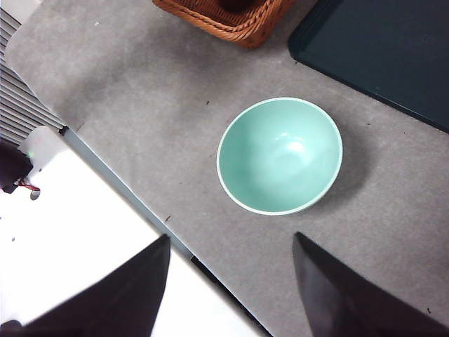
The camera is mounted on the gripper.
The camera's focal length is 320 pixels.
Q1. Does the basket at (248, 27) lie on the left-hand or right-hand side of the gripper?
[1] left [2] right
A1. [2]

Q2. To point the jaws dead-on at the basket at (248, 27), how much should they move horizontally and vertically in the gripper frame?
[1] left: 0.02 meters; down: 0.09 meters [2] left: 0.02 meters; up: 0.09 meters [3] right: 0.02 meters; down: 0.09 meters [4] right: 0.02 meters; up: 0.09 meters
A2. [4]

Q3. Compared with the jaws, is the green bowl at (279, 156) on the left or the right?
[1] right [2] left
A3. [1]

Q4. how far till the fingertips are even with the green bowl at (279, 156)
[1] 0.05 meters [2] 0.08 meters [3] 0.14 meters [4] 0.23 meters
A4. [4]

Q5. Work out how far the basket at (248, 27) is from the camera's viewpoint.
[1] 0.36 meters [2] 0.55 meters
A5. [1]

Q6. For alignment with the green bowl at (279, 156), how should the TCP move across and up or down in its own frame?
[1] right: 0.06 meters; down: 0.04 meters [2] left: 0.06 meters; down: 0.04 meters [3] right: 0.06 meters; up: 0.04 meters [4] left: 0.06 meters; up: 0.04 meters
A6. [1]

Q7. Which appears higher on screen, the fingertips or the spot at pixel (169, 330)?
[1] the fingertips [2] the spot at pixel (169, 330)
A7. [1]

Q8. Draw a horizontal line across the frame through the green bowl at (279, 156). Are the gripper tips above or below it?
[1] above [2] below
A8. [2]

